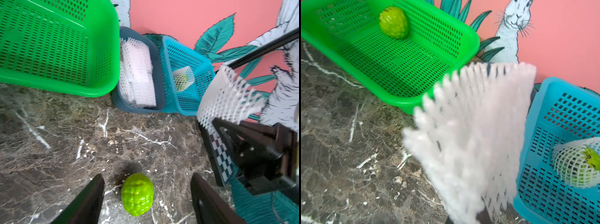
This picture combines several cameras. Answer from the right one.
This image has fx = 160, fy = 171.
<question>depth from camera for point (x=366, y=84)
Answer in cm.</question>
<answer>28.4 cm</answer>
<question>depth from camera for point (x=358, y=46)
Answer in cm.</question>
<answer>46.2 cm</answer>
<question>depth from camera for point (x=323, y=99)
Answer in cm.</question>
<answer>37.9 cm</answer>
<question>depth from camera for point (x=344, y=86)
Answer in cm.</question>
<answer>39.9 cm</answer>
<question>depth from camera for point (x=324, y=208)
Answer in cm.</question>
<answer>27.6 cm</answer>
